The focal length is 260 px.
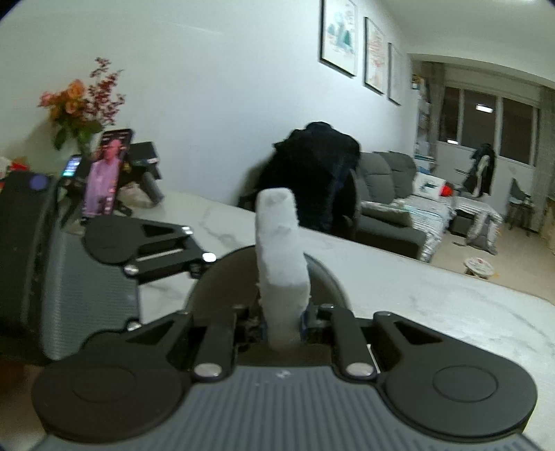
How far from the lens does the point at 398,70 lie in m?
2.504

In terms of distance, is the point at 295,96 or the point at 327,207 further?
the point at 295,96

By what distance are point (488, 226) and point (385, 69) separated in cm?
200.6

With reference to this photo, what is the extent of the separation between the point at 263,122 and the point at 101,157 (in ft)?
3.390

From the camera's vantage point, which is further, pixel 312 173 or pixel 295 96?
pixel 295 96

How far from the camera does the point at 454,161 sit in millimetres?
3594

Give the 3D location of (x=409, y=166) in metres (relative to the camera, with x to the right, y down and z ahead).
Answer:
(1.489, -0.797, 2.801)

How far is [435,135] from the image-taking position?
3.763 m

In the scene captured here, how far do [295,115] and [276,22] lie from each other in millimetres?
584

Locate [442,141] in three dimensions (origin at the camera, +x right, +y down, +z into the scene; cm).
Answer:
(276.0, -160.7, 376.1)

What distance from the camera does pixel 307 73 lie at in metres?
1.381

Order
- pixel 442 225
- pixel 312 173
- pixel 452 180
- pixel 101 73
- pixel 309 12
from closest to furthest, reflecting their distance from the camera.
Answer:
1. pixel 101 73
2. pixel 312 173
3. pixel 309 12
4. pixel 442 225
5. pixel 452 180

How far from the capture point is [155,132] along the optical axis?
854 millimetres

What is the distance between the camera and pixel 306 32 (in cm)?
124.6

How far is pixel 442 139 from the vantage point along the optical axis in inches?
148.53

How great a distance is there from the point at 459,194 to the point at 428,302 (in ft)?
11.547

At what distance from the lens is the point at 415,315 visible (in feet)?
0.880

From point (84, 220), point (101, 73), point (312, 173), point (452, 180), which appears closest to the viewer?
point (84, 220)

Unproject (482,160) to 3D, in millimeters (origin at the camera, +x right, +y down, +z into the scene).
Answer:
(2635, -967, 2638)

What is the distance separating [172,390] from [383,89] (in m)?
2.883

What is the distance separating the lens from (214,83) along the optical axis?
0.965 metres

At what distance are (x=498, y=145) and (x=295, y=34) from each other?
13.245 feet

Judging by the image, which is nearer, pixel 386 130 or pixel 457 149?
pixel 386 130
